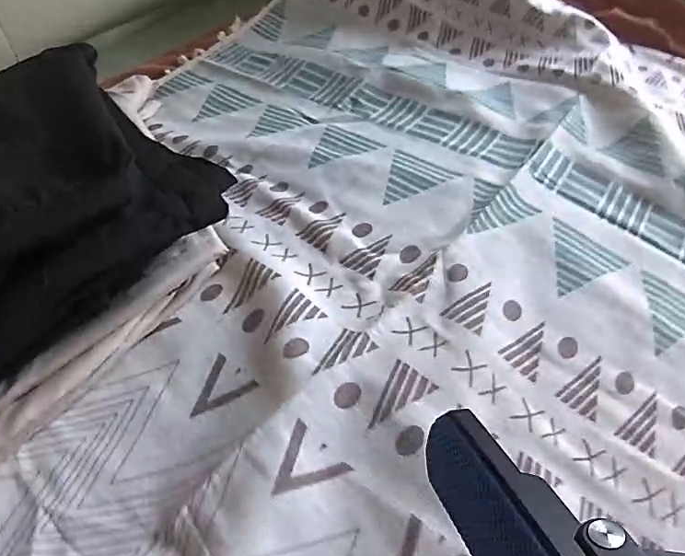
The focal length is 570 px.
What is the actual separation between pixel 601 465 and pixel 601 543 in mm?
251

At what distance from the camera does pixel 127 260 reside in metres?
0.355

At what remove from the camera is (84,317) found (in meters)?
0.357

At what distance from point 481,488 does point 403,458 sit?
7.41 inches

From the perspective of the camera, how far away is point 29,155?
417 millimetres

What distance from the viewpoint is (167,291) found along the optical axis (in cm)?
38.5

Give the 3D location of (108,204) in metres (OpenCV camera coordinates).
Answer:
(-0.154, -0.049, 0.358)

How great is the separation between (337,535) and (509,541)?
18.1cm

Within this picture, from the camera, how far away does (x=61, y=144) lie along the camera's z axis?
42.9 cm

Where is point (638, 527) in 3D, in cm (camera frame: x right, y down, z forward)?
(17.2, 13.4, 26.6)

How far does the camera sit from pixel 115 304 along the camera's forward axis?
37.1 centimetres

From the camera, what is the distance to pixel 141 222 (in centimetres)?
36.7

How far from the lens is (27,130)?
1.432 ft

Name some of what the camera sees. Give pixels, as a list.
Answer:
- patterned blanket (472, 274)
